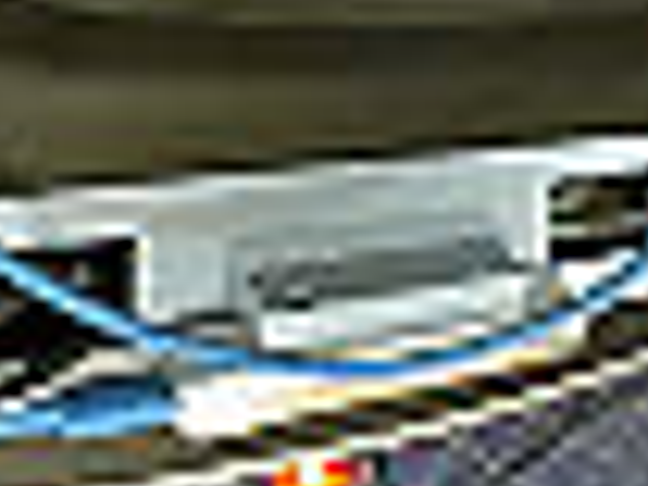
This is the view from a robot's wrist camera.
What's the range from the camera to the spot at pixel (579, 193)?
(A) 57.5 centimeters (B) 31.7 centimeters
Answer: B
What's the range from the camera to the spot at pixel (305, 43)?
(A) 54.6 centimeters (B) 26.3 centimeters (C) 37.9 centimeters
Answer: B
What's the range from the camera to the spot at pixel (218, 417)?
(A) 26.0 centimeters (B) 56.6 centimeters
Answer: A
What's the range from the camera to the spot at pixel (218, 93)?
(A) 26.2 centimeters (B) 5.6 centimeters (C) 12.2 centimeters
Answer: A
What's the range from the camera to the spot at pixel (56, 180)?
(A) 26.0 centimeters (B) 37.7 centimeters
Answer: A
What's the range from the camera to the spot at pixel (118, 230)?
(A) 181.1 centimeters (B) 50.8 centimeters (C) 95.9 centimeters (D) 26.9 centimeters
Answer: D
